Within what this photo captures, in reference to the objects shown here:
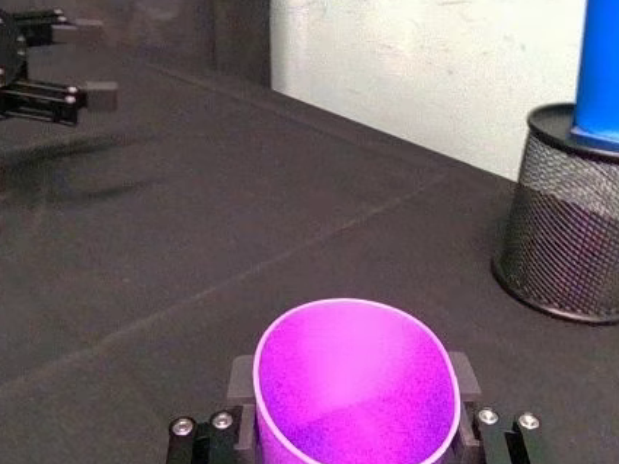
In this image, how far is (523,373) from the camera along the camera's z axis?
0.280 m

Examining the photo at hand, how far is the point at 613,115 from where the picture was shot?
0.290 meters

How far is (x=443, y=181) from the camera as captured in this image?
463 mm

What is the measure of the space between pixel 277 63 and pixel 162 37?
0.266m

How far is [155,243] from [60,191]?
0.113 metres

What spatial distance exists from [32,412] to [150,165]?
0.263 meters

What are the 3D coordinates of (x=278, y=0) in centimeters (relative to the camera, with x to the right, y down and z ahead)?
(-5.5, -41.9, 101.0)

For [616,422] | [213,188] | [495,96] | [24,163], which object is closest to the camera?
[616,422]

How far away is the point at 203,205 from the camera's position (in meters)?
0.418

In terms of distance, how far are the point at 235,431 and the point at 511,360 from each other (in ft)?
0.613

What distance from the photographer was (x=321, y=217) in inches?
16.06

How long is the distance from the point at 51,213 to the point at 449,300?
275 mm

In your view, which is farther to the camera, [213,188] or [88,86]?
[213,188]

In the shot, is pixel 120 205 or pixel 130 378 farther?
pixel 120 205

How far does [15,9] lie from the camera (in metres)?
0.749

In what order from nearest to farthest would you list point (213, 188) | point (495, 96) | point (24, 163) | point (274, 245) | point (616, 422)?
point (616, 422), point (274, 245), point (213, 188), point (24, 163), point (495, 96)

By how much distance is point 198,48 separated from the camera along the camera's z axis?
0.902m

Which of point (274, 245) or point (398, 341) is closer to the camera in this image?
point (398, 341)

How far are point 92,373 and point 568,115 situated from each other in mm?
290

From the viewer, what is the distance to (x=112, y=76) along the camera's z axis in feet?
2.308

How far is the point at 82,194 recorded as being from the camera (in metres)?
0.429

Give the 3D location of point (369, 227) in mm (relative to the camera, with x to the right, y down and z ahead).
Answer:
(41, -3, 397)

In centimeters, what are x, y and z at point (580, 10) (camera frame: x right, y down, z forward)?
(30.6, -25.0, 62.9)
